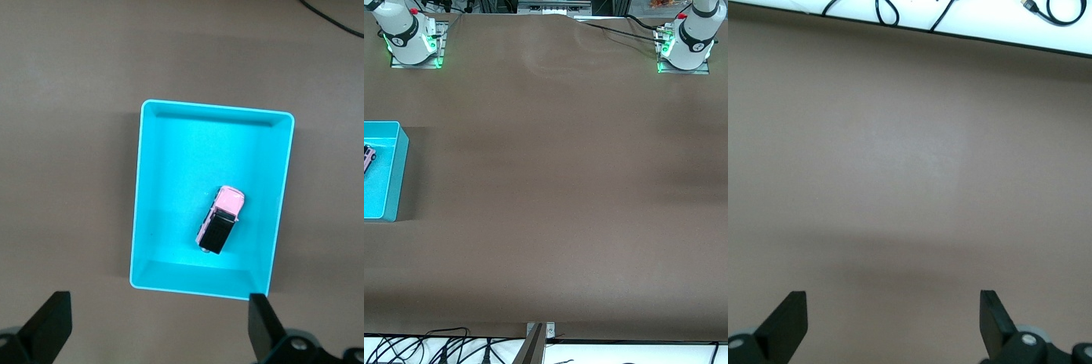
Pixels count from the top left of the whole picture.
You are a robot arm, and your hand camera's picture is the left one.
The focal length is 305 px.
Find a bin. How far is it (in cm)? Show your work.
Position in the image: (136, 204)
Endpoints: (136, 193), (282, 208)
Span in pixels = √((282 − 136)² + (208 − 193)²) = 147 px
Real span ≈ 24.4 cm
Distance = focal length × real span / span in pixels = 305 × 24.4 / 147 = 50.6 cm
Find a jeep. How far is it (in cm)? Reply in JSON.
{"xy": [219, 219], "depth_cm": 55.7}
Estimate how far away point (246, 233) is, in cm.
60.8
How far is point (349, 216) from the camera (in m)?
0.591
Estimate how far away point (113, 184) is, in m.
0.603
